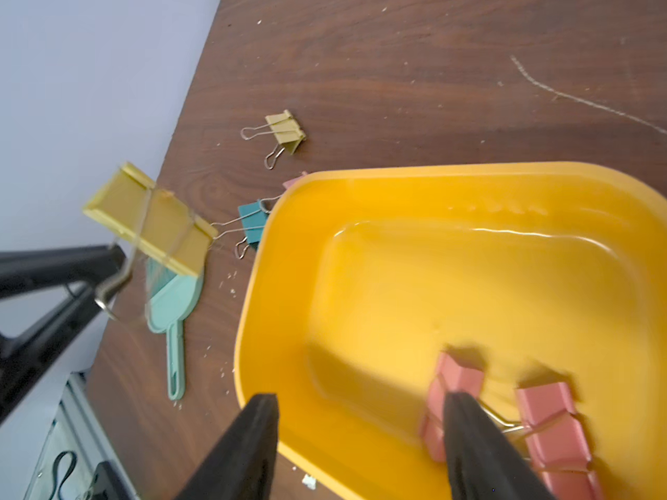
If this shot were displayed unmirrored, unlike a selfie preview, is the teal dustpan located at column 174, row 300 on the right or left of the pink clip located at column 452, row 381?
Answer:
left
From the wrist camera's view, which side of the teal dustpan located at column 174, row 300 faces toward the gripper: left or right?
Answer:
right
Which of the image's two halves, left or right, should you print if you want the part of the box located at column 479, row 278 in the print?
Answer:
right
